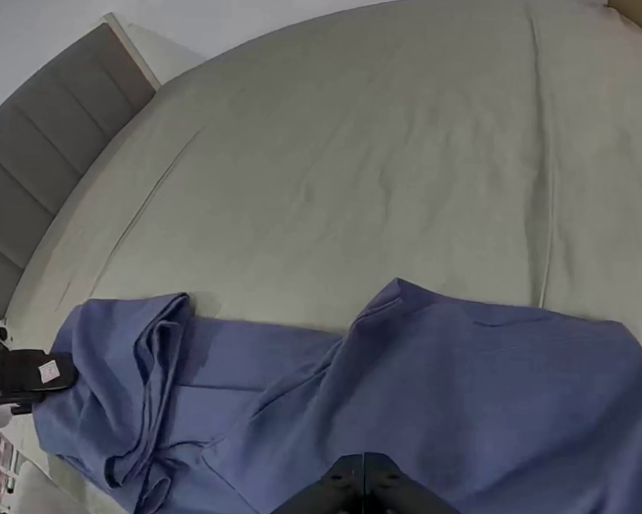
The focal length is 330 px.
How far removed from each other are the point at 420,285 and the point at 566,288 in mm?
95

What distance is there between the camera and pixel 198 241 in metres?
0.328

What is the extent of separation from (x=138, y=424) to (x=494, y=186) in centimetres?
32.8

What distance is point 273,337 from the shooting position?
0.221 meters

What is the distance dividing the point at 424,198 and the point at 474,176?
0.047 m

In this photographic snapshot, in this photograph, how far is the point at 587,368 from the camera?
0.128 meters

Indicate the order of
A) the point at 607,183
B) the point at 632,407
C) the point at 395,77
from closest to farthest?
the point at 632,407, the point at 607,183, the point at 395,77

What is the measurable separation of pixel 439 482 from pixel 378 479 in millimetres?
85

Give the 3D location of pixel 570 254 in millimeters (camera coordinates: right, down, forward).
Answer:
(163, -9, 180)

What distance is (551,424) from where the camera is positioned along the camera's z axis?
0.120 m

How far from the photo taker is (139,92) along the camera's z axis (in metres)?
1.001

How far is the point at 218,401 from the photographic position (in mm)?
203

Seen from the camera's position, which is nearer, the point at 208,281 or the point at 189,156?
the point at 208,281

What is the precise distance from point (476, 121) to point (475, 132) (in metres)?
0.020

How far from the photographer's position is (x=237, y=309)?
25.3 cm

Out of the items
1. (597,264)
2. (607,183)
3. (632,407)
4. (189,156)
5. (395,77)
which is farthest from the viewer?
(189,156)

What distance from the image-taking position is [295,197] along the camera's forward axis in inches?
12.12

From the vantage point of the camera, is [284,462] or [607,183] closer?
[284,462]

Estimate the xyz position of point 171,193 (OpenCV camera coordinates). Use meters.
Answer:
(-0.200, -0.090, 0.421)

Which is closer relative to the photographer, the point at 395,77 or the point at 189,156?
the point at 395,77

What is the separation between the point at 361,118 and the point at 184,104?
53.7 centimetres

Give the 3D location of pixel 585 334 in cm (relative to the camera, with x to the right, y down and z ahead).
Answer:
(14.5, 3.7, 14.1)

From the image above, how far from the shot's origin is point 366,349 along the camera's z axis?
0.590 ft
